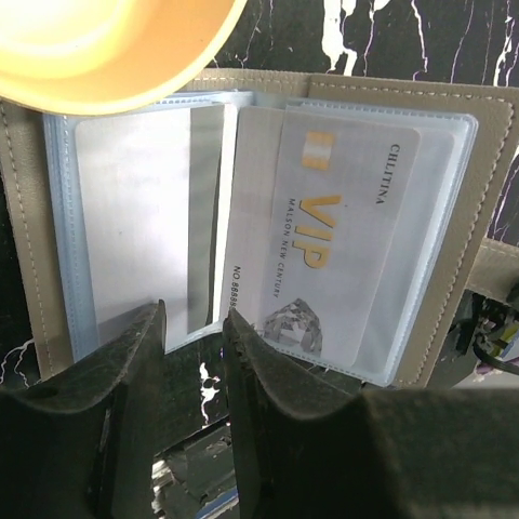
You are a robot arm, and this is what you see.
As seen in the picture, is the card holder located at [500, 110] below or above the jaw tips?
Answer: above
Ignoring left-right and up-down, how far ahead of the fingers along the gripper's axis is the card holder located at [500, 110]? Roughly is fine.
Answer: 0.02 metres
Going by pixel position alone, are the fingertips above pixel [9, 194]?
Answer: no
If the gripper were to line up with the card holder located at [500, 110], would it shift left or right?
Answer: right
